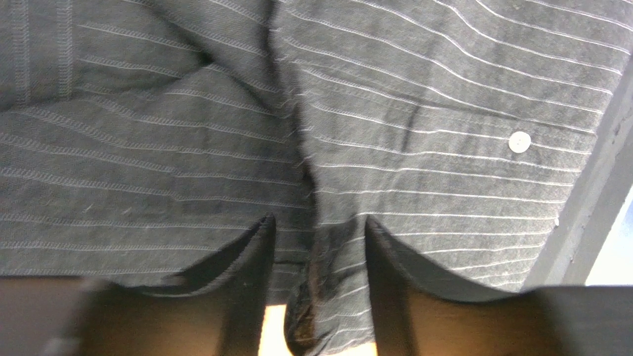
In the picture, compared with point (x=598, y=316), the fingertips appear higher.
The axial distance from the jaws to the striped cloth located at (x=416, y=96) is 49 millimeters.
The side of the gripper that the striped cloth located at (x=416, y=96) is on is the right.
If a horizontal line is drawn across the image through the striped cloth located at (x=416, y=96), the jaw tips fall below it.
